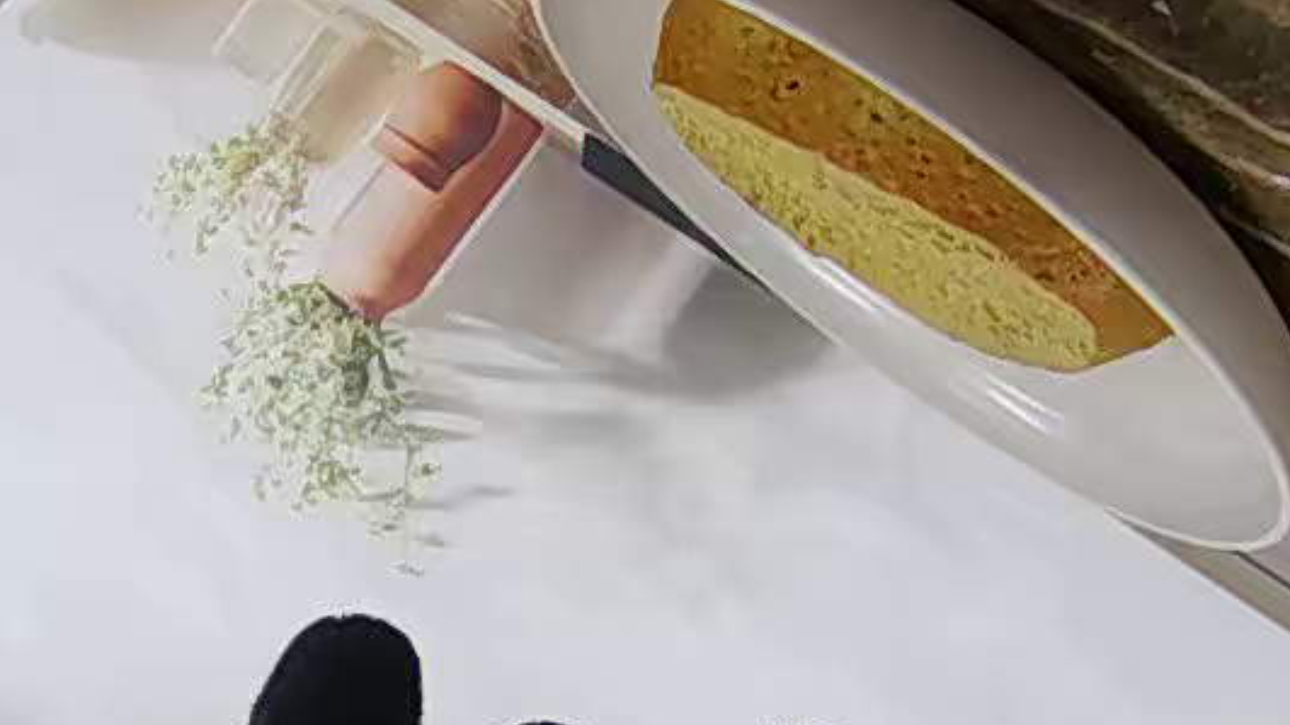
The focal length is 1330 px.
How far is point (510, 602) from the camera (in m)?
0.736
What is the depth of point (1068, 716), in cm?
62.3
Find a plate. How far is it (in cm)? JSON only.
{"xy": [1172, 432], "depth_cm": 34.8}
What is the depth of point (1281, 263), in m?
0.292
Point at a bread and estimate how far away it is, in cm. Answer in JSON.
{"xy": [825, 153], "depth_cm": 33.5}
